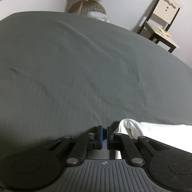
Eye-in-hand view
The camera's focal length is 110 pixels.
From where this photo was taken, how far away is the spot at pixel x=56, y=34, in millimeters? A rough figure will do. Return JSON. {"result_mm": 230}
Between the grey sheet near x=75, y=66 and the spot at pixel x=182, y=67, what's the distance, in millimeters? A rough figure will do. Return JSON. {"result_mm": 506}
What's the depth of the garment near x=156, y=130 in this frame, in millimeters? A rough figure will do. Return JSON. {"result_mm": 156}
How far away from the viewer does the grey sheet near x=75, y=66 sit, in millimeters? A rough figure will do. Return JSON. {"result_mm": 193}
